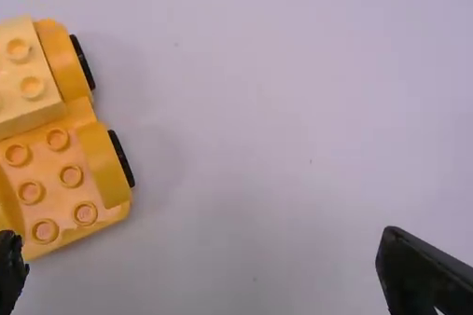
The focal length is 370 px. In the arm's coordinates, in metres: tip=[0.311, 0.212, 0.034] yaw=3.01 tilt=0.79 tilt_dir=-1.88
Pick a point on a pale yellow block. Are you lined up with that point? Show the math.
Pale yellow block: pixel (5, 79)
Going straight down, the gripper lands at: (173, 245)
Gap right in the image ≈ -0.066 m
Gap up in the image ≈ 0.058 m
Image right, in the arm's axes = (cos(yaw), sin(yaw)) = (cos(3.01), sin(3.01)) = (-0.991, 0.131)
Image up, in the arm's axes = (-sin(yaw), cos(yaw)) = (-0.131, -0.991)
Move = gap right × image right + gap up × image up = -0.066 × (-0.991, 0.131) + 0.058 × (-0.131, -0.991) = (0.058, -0.066) m
Target = tip + move = (0.311, 0.212) + (0.058, -0.066) = (0.369, 0.146) m
Length of the move = √(0.058² + (-0.066)²) = 0.088 m
Lined up (within 0.02 m)? 0.088 ≥ 0.02, so no
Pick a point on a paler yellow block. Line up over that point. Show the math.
Paler yellow block: pixel (52, 182)
Going straight down, the gripper lands at: (173, 245)
Gap right in the image ≈ -0.050 m
Gap up in the image ≈ 0.024 m
Image right, in the arm's axes = (cos(yaw), sin(yaw)) = (cos(3.01), sin(3.01)) = (-0.991, 0.131)
Image up, in the arm's axes = (-sin(yaw), cos(yaw)) = (-0.131, -0.991)
Move = gap right × image right + gap up × image up = -0.050 × (-0.991, 0.131) + 0.024 × (-0.131, -0.991) = (0.046, -0.030) m
Target = tip + move = (0.311, 0.212) + (0.046, -0.030) = (0.357, 0.182) m
Length of the move = √(0.046² + (-0.030)²) = 0.055 m
Lined up already (within 0.02 m)? 0.055 ≥ 0.02, so no
